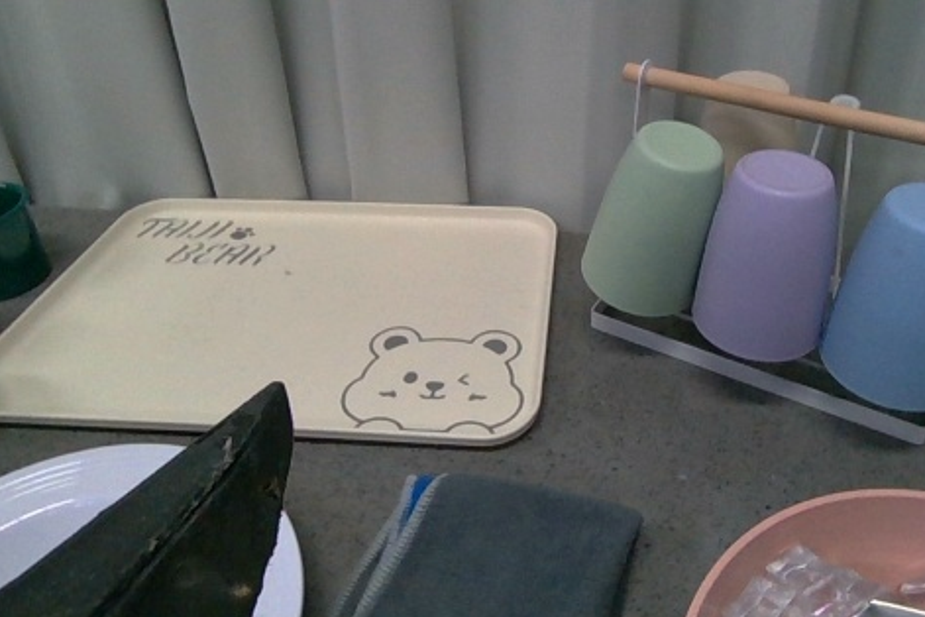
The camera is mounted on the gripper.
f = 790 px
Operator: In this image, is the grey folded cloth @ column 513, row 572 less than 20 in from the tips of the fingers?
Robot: Yep
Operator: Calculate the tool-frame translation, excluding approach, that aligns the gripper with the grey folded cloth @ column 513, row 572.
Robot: Left by 0.7 in, down by 10.2 in
